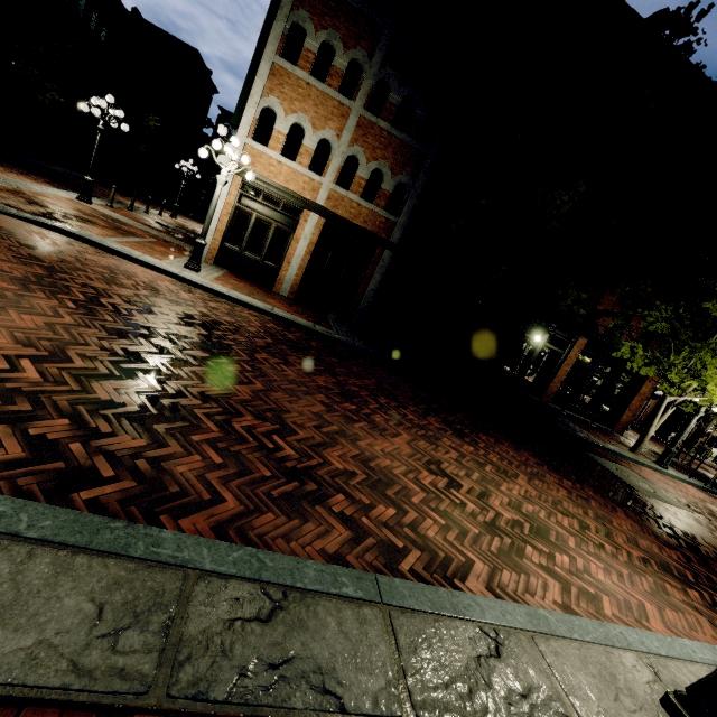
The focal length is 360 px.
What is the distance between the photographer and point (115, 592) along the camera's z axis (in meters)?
1.80

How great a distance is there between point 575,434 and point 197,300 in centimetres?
1281

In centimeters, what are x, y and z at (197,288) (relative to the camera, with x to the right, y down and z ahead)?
(-403, -176, 899)

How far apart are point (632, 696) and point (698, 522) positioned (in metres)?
9.49

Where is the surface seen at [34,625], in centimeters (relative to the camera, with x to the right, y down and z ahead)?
(-140, 115, 155)

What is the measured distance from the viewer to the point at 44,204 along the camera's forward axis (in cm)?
987

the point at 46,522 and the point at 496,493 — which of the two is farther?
the point at 496,493

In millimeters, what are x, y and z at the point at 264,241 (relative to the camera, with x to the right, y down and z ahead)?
(-3353, -4197, 12852)

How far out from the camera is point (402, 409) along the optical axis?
714 centimetres

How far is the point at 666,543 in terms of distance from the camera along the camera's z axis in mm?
6559

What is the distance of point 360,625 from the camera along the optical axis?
2217mm

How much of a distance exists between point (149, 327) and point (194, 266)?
17.0 feet

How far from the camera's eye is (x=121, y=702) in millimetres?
1445

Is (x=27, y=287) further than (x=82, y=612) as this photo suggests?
Yes

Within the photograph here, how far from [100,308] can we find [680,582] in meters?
9.46

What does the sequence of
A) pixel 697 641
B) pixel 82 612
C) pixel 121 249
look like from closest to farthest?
pixel 82 612, pixel 697 641, pixel 121 249

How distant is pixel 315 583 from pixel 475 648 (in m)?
1.19

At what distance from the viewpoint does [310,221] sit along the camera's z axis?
12617 millimetres

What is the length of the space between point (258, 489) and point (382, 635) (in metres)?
1.52

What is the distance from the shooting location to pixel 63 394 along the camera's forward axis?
3.21 meters

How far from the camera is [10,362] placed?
3.31 m

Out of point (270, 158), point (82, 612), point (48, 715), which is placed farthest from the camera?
point (270, 158)

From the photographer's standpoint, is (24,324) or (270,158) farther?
(270,158)
